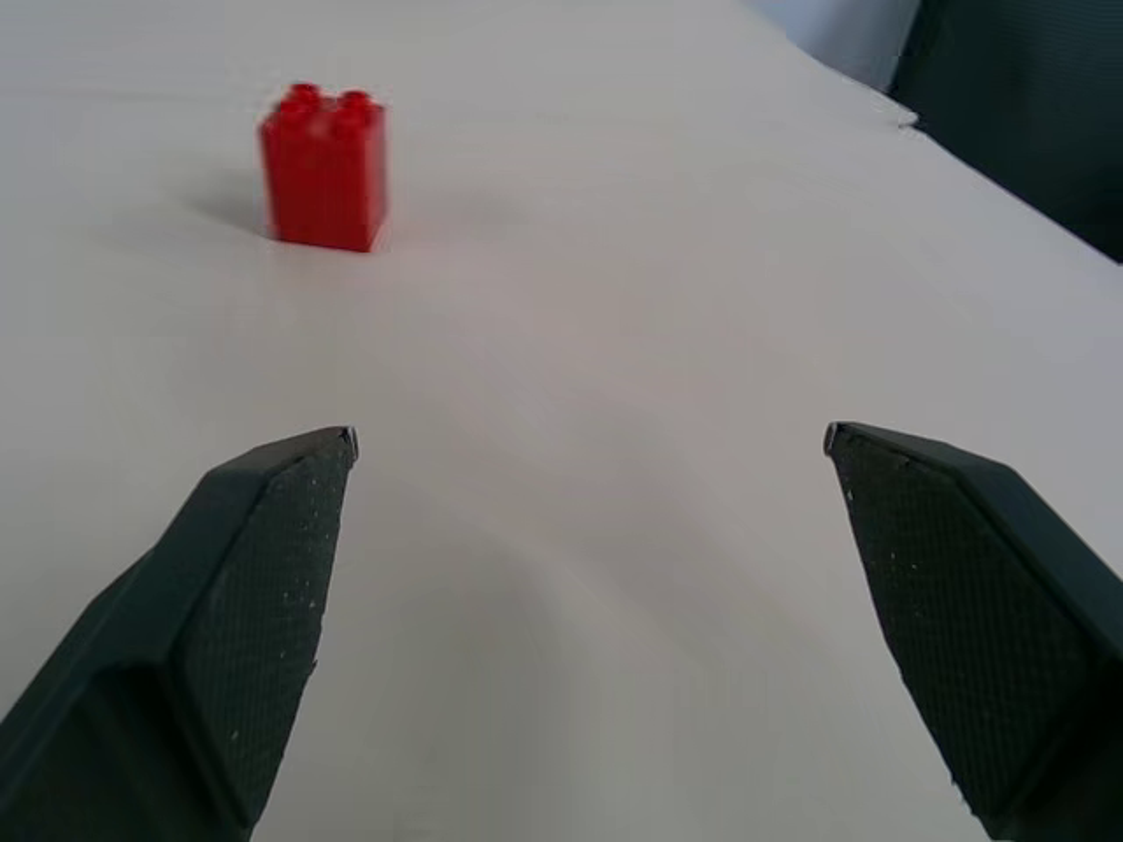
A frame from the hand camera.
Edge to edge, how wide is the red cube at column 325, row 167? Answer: 36 mm.
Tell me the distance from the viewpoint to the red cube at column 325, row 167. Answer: 201 mm.
